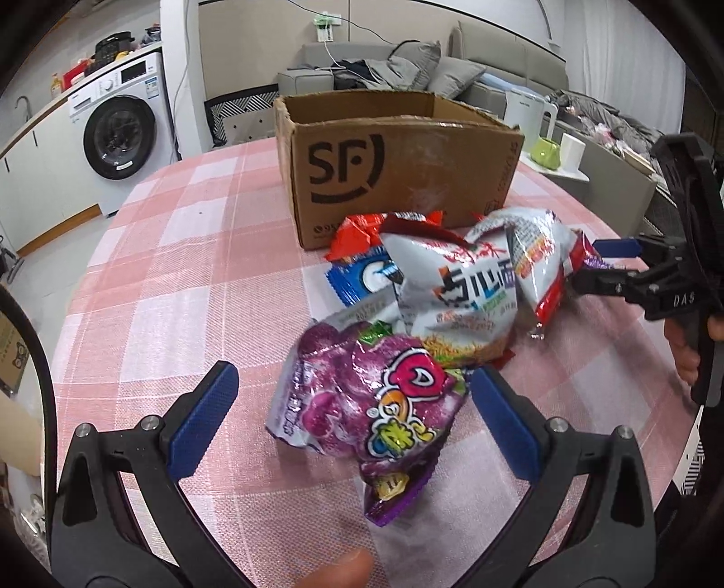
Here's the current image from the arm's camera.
1. I'd like to know how much farther the counter seen at (181, 281) is than the spot at pixel (458, 252) from where the camera is. [centimeters] Answer in JSON.
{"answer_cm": 9.6}
2. Do you think the spot at pixel (357, 66) or the box seen at (397, 168) is closer to the camera? Answer in JSON.
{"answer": "box seen at (397, 168)"}
3. Is the spot at pixel (138, 283) or is the spot at pixel (233, 442) the farther one from the camera? Answer in JSON.
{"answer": "spot at pixel (138, 283)"}
4. If you measured straight from the spot at pixel (449, 497) to the counter seen at (181, 281) with a ruler, what would you get? [centimeters] Answer in JSON.
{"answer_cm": 28.3}
